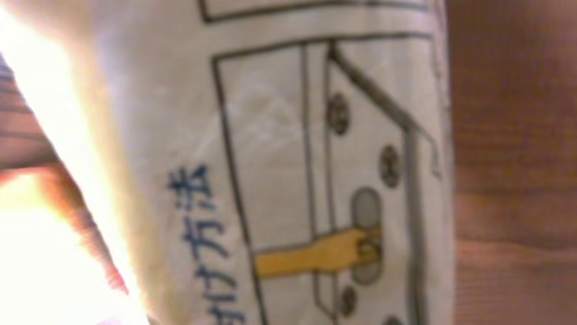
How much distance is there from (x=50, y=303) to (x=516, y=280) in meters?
0.27

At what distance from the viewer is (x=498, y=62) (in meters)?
0.17

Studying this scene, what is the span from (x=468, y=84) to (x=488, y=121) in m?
0.03

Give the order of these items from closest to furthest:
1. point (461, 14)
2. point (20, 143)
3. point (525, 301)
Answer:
point (20, 143) < point (461, 14) < point (525, 301)

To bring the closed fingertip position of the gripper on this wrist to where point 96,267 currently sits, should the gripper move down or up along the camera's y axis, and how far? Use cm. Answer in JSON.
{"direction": "down", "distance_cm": 2.0}

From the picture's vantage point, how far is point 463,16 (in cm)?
15.9

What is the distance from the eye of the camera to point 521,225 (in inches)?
6.98

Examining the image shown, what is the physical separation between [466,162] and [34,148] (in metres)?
0.23

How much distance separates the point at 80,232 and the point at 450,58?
0.22 meters

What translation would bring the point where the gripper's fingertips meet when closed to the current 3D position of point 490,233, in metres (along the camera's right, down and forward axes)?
(0.124, 0.009, 0.080)

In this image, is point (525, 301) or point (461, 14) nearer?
point (461, 14)

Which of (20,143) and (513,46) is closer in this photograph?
(20,143)

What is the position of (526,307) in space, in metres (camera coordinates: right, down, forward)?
(0.153, 0.092, 0.184)

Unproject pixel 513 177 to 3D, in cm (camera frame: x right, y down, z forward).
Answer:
(13.6, 1.0, 17.3)

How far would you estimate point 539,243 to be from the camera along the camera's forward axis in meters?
0.18

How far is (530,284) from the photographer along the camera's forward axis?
18.2cm

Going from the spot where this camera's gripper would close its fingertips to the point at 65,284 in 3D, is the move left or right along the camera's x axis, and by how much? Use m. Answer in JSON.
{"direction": "left", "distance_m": 0.112}

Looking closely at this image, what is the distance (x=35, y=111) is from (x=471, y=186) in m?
0.23

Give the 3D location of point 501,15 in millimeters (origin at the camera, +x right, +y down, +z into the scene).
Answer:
(121, -81, 162)

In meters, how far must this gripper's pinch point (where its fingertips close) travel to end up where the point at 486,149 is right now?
0.14

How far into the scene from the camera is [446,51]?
16.1cm

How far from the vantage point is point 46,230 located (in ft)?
0.47

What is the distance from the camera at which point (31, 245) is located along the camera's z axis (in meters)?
0.14

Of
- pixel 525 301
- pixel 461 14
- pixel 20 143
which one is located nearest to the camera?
pixel 20 143

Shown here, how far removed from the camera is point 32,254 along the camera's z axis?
5.68 inches

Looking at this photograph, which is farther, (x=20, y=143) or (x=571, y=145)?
(x=571, y=145)
